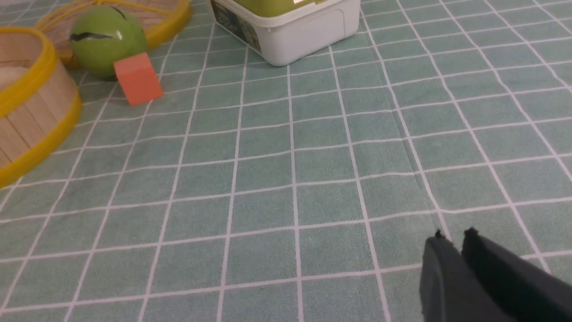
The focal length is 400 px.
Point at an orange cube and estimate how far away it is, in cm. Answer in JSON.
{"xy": [136, 78], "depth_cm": 40.9}
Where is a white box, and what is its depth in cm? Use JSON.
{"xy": [290, 31], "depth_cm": 41.6}
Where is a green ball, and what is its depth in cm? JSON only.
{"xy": [107, 40], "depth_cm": 42.6}
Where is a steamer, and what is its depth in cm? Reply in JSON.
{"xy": [31, 116], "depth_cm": 36.3}
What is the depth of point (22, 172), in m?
0.365
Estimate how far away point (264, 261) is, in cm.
26.4
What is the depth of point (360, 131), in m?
0.346
